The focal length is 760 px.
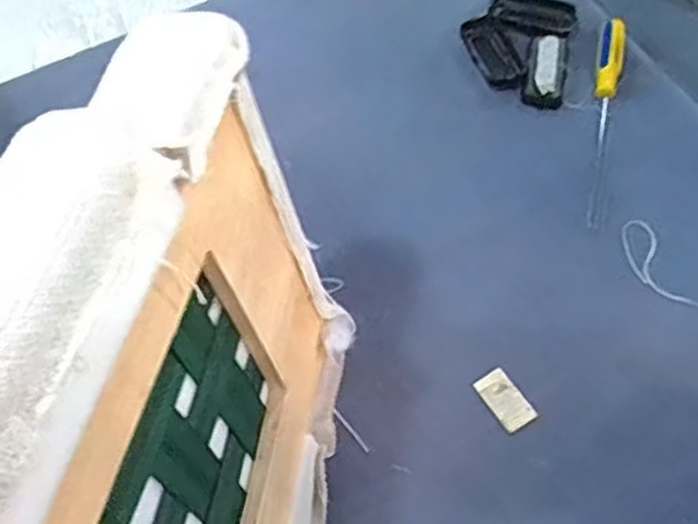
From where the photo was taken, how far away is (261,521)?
613 millimetres

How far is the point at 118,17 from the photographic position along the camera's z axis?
1291 mm

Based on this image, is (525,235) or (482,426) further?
(525,235)

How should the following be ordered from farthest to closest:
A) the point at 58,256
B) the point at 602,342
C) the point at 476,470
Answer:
the point at 602,342
the point at 476,470
the point at 58,256

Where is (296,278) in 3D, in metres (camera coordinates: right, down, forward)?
(-0.046, 0.015, 0.661)

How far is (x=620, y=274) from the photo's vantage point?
84.3 centimetres

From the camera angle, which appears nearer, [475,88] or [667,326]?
[667,326]

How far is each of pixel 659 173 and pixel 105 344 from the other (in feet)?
2.356

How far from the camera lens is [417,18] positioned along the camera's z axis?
3.273ft

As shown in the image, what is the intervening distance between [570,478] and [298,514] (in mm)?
262

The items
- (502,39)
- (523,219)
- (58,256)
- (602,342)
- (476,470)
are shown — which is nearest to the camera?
(58,256)

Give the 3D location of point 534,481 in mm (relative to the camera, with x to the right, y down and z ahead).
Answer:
(178, 210, 728)

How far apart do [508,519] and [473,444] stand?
78mm

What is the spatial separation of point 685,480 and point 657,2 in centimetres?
67.2

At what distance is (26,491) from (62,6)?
1.198 m

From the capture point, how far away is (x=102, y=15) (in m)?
1.291

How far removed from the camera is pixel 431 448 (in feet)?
2.466

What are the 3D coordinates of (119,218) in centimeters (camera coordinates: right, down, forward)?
(-11.1, -2.1, 37.1)

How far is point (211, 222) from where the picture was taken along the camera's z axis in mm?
486

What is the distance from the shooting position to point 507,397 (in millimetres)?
775

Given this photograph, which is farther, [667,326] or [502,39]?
[502,39]

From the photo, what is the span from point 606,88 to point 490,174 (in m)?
0.189

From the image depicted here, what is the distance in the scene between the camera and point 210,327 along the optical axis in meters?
0.537
